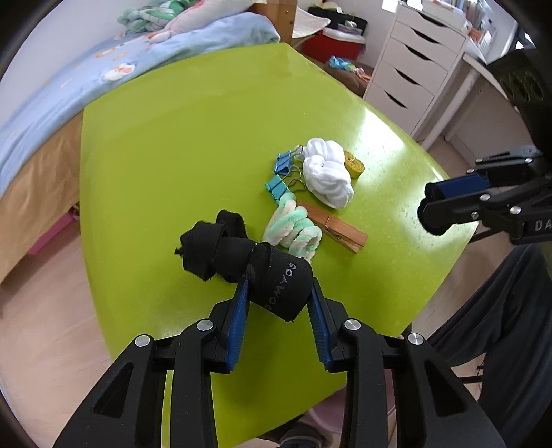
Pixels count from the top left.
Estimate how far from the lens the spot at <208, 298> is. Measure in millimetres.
139 mm
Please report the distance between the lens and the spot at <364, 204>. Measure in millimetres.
186 mm
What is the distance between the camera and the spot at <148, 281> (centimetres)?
13.7 cm
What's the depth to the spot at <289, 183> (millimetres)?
183 mm
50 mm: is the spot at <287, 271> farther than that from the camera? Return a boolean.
true
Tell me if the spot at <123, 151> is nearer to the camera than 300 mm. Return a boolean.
true
